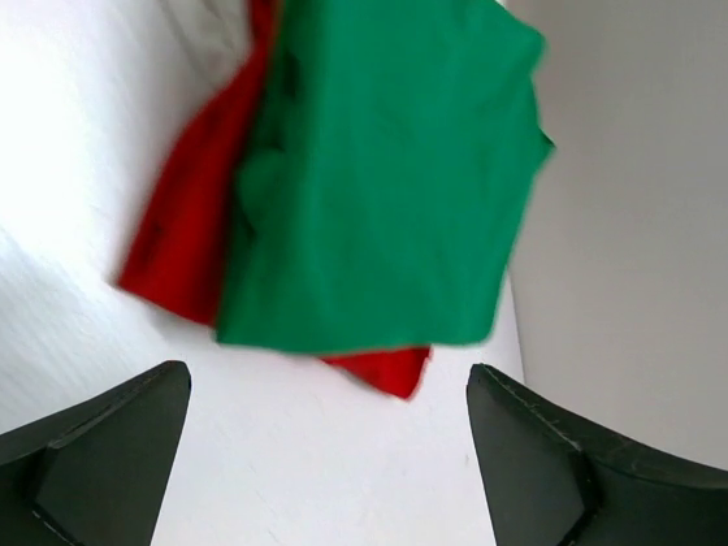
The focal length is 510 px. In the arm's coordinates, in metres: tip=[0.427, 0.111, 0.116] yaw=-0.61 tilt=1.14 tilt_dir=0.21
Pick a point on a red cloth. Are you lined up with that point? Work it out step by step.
Red cloth: at (176, 263)
Going straight down, the gripper lands at: (126, 336)
Gap right in the picture ≈ 0.020 m
Gap up in the picture ≈ 0.029 m
Picture right, in the arm's axes = (cos(yaw), sin(yaw)) = (cos(-0.61), sin(-0.61)) = (0.820, -0.573)
Picture up, in the arm's axes = (-sin(yaw), cos(yaw)) = (0.573, 0.820)
Move = gap right * picture right + gap up * picture up = 0.020 * (0.820, -0.573) + 0.029 * (0.573, 0.820) = (0.033, 0.012) m
New position = tip + move = (0.427, 0.111) + (0.033, 0.012) = (0.460, 0.123) m
Length of the move = sqrt(0.033^2 + 0.012^2) = 0.035 m
Lined up (within 0.02 m)? 0.035 >= 0.02, so no
